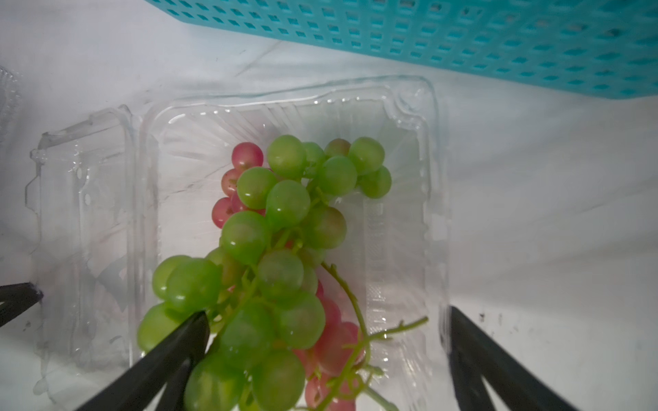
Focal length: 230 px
Does the container @ (124, 191) appear somewhere other than right of the photo's centre?
Answer: yes
A crop window starts centred on the image; to move it farther from the teal basket @ (581, 46), should it slide right or left?
Answer: left
